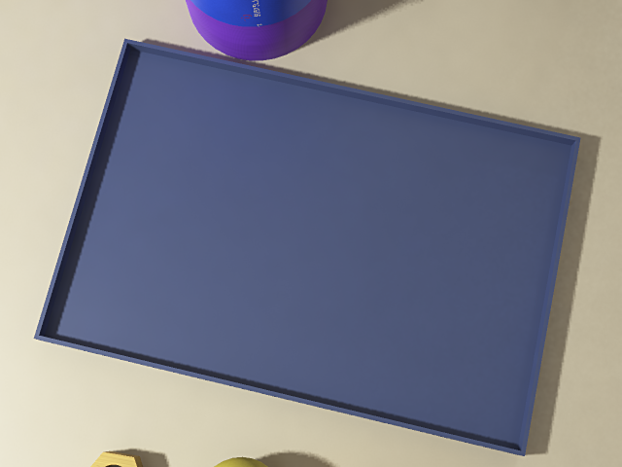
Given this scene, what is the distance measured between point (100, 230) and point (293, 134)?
0.11 metres

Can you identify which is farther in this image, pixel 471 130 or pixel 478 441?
pixel 471 130

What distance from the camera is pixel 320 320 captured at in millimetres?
421

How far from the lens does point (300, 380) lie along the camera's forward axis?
415mm

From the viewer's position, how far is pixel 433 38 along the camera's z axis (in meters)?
0.46

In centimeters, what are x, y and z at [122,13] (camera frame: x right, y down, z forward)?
(-10.1, -11.9, 46.1)

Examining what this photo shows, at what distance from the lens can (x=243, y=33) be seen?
0.42m

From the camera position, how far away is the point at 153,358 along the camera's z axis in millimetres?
417

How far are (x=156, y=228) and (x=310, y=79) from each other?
109 mm

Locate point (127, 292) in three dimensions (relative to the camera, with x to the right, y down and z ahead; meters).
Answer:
(-0.091, 0.029, 0.425)

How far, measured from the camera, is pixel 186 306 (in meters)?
0.42

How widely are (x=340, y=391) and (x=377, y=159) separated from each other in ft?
0.39

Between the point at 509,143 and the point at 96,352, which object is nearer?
the point at 96,352

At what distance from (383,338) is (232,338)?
74 mm

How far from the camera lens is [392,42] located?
456 mm

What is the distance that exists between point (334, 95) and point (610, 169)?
147 mm

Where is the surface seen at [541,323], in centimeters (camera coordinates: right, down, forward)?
(11.2, 4.4, 41.6)

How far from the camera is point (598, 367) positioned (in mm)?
418

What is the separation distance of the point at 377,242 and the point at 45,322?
168 mm

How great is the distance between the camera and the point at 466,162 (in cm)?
43.8

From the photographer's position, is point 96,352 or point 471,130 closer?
point 96,352
